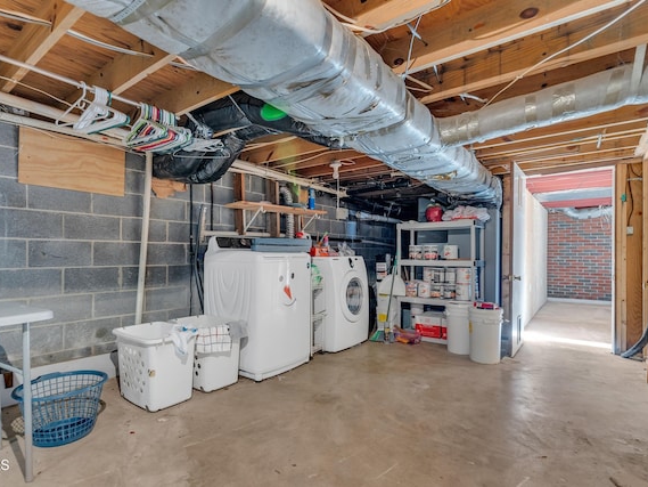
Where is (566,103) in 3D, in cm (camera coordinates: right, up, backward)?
(129, 75, -200)

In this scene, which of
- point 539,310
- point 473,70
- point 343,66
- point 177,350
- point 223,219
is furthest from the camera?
point 539,310

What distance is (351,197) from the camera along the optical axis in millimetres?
5634

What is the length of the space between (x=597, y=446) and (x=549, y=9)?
2297 millimetres

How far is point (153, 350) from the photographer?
95.9 inches

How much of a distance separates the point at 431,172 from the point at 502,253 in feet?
7.03

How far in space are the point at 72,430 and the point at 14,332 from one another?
88 centimetres

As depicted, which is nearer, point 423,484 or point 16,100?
point 423,484

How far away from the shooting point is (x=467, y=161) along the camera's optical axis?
3.08 metres

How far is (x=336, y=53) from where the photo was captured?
1400mm

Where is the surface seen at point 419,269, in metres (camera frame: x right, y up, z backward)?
(1.42, -0.39, -5.52)

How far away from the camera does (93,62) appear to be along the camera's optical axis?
2.13m

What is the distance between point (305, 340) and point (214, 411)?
3.93ft

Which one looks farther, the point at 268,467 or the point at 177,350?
the point at 177,350

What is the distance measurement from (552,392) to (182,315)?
3.22 metres

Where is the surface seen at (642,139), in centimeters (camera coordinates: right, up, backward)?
(285, 93, -338)

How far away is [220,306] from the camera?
3.27 m

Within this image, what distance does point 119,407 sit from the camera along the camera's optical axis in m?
2.52

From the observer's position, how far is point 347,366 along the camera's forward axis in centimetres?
352

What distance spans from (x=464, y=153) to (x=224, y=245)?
2404 mm

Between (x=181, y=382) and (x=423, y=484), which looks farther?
(x=181, y=382)

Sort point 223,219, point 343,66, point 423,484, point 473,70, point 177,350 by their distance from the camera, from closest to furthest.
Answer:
point 343,66
point 423,484
point 473,70
point 177,350
point 223,219

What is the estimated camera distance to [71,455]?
195 centimetres
